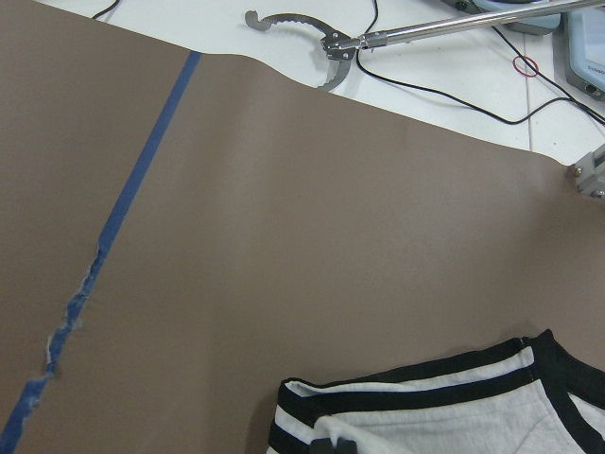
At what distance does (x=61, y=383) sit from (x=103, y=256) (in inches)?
3.21

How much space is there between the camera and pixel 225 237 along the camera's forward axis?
0.318 m

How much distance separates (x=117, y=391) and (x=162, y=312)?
5.2cm

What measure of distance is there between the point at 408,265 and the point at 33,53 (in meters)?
0.348

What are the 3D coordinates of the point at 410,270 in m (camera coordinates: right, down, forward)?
(0.082, 0.031, 0.337)

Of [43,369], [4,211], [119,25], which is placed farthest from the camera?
[119,25]

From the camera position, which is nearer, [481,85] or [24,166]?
[24,166]

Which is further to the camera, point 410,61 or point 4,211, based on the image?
point 410,61

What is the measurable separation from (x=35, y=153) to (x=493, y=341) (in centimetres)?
36.2

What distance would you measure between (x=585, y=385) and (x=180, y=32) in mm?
554

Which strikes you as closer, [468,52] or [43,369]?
[43,369]

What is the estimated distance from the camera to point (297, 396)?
0.873ft

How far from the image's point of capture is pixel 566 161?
0.576 meters

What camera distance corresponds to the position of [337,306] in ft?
1.023

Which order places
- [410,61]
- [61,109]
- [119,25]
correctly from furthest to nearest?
[410,61] → [119,25] → [61,109]

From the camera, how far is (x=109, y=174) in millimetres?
322

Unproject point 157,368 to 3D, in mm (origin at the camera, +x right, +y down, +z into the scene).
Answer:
(-89, 85, 270)

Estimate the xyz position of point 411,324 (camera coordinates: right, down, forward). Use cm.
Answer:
(7.8, 6.9, 31.7)

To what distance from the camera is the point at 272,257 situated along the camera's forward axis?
319 mm

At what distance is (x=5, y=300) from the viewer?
0.886ft

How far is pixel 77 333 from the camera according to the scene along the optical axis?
0.270m

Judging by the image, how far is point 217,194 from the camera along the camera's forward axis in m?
0.333

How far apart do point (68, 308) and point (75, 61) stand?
21.3 centimetres
